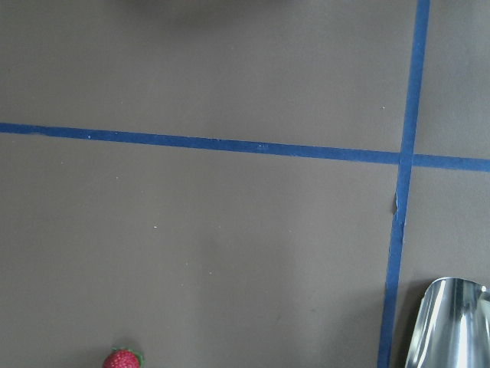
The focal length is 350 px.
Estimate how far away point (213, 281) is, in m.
0.33
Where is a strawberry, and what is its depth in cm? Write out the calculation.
Position in the image: (121, 354)
Opposite edges: (107, 358), (142, 358)
Apparent size = 142 − 107 = 35 px
Actual size ≈ 3.2 cm
Depth = focal length × actual size ÷ apparent size = 350 × 3.2 ÷ 35 = 32.0 cm
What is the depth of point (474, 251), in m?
0.29
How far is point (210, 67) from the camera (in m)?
0.32
